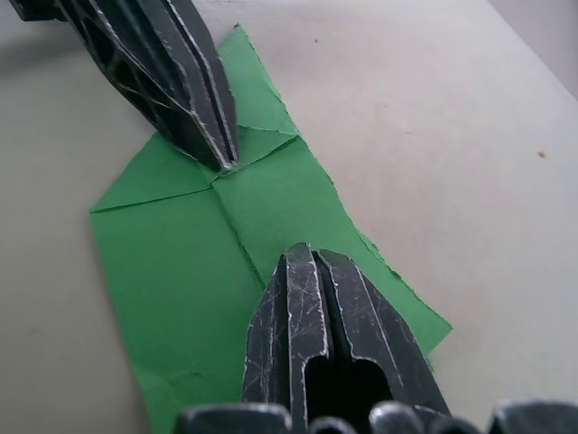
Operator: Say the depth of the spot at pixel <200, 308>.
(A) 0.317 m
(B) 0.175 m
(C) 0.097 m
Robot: (C)
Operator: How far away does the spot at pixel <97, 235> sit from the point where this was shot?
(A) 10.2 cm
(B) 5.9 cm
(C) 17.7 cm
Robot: (A)
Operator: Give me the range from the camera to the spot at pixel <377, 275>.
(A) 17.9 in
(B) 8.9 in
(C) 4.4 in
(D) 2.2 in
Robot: (C)
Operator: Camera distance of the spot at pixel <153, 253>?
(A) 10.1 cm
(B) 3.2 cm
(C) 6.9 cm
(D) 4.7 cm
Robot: (A)
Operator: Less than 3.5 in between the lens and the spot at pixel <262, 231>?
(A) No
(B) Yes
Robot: (A)
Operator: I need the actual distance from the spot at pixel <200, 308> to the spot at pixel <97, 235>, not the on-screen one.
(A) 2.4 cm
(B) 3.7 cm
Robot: (B)
